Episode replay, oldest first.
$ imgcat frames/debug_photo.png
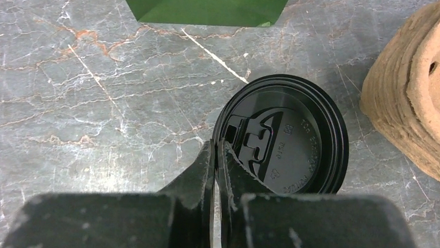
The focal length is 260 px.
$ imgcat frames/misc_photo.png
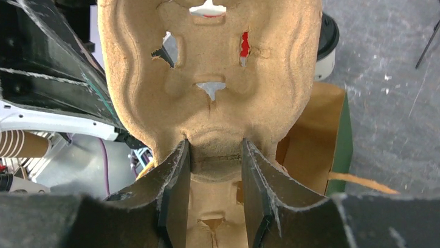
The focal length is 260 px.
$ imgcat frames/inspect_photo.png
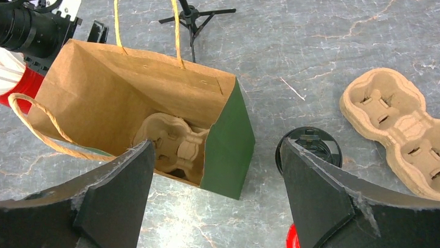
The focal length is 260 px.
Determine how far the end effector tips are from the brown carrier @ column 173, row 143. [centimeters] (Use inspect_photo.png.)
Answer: 37.1 centimeters.
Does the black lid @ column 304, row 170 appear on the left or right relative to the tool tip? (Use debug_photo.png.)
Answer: Right.
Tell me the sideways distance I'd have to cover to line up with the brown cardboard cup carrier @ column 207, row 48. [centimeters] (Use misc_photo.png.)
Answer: Left by 0.7 centimeters.
